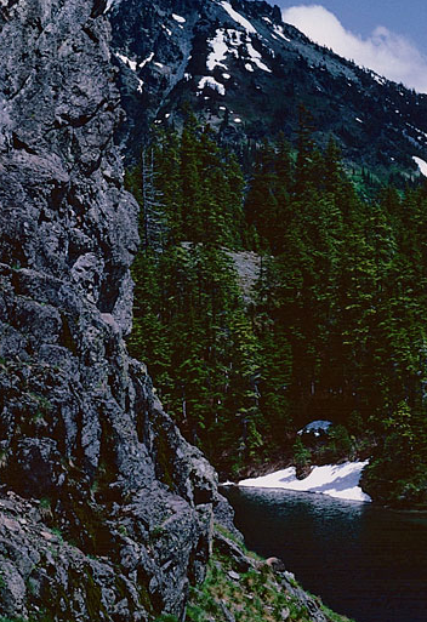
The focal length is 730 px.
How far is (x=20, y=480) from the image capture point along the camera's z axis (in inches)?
665

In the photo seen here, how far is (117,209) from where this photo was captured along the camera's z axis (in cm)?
2802

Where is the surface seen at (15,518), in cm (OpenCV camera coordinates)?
(-424, 441, 1621)

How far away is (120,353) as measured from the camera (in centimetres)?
2126

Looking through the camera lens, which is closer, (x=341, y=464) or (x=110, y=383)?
(x=110, y=383)

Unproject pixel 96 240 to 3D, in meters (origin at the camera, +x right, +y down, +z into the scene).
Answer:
(-4.16, -2.53, 25.86)

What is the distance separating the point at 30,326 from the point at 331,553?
3708 cm

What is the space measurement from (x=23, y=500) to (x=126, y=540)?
2.77m

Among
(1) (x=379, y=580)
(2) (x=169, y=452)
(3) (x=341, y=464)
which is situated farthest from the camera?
(3) (x=341, y=464)

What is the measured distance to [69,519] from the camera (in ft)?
56.8

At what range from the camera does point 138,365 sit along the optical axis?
24.1 m

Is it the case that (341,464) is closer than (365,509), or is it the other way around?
(365,509)

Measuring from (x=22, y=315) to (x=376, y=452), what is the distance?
206ft

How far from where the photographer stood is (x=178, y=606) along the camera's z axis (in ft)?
64.2

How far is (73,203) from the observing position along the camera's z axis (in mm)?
24384

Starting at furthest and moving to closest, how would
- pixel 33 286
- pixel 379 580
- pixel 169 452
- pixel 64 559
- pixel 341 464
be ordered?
1. pixel 341 464
2. pixel 379 580
3. pixel 169 452
4. pixel 33 286
5. pixel 64 559

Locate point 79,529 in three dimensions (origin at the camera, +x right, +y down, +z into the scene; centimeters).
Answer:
(-308, 500, 1742)

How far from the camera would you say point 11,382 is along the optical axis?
17.5m

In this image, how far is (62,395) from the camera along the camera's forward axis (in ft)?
59.2

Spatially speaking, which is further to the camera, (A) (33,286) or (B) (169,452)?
(B) (169,452)

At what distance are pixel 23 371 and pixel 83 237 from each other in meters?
8.11

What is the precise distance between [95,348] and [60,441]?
9.86ft

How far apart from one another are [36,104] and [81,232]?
4466 millimetres
